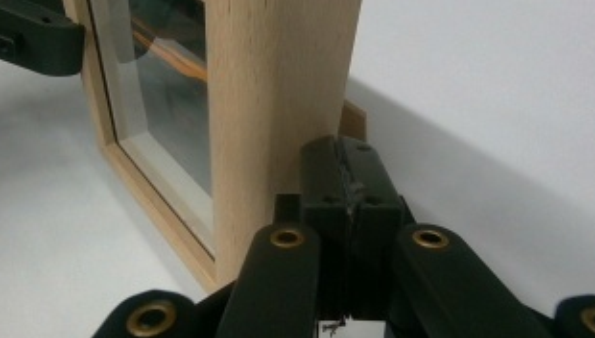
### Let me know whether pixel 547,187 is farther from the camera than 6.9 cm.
yes

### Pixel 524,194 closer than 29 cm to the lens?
yes

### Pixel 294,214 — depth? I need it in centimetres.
I'd estimate 8.9 cm.

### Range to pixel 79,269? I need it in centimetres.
About 17.9 cm from the camera.

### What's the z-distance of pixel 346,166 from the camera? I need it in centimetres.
Around 9.3 cm.

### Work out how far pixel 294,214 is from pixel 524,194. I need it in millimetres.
Approximately 110 mm.

